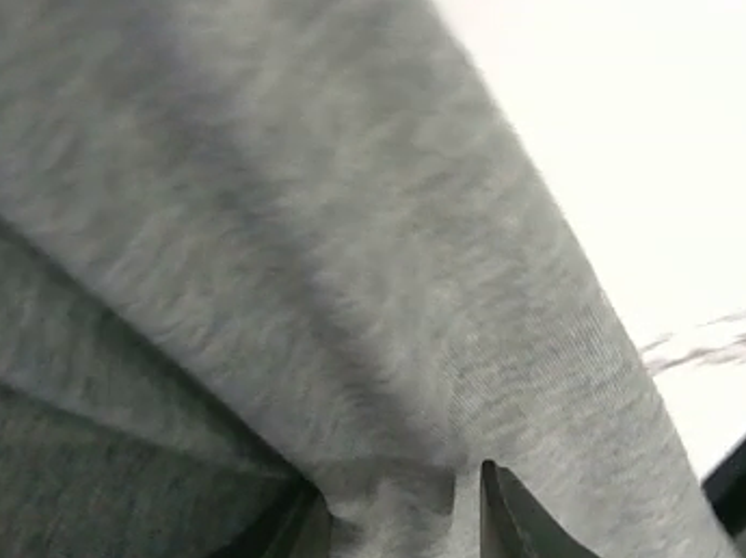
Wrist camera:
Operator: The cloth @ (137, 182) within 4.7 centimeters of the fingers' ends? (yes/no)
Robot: No.
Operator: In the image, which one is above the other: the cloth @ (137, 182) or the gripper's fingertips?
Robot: The cloth @ (137, 182).
